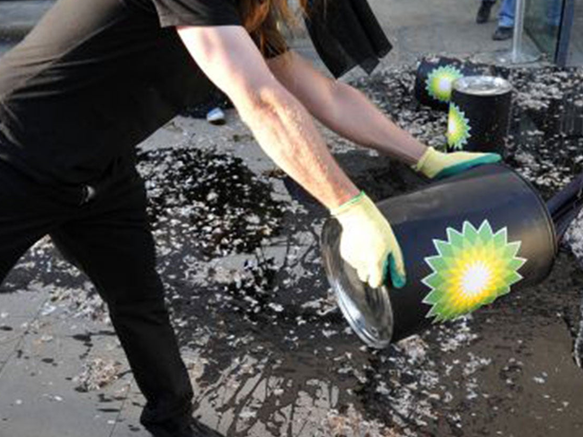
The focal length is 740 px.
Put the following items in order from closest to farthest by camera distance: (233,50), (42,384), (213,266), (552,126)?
(233,50), (42,384), (213,266), (552,126)

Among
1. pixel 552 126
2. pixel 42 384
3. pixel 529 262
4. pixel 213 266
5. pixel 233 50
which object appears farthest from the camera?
pixel 552 126

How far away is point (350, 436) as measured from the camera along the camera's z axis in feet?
8.34

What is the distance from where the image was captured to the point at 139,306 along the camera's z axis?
2.24 m

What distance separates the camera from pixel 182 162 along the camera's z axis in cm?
464

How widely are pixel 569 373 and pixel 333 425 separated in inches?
35.7

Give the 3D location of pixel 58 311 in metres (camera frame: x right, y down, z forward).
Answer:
(-0.98, 0.39, 3.32)

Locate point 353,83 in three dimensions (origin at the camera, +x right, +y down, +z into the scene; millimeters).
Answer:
(475, -1039, 5626)

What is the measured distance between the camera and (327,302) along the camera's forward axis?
324 centimetres

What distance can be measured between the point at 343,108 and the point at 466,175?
1.43 feet

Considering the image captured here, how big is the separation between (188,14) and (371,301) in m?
0.98

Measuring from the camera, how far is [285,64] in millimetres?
2137

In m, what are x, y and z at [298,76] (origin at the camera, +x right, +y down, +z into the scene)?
(0.02, -0.42, 2.16)

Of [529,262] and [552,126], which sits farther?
[552,126]

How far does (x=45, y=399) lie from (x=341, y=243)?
153 cm

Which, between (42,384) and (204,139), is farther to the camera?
(204,139)

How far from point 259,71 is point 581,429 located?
1.72 metres

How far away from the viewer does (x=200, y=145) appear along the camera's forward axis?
487 centimetres

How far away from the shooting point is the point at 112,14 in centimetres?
171

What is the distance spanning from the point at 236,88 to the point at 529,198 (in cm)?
81

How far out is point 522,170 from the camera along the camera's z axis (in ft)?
13.8

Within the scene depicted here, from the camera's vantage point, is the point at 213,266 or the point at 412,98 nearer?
the point at 213,266

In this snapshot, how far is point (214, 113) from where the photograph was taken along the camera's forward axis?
5157mm
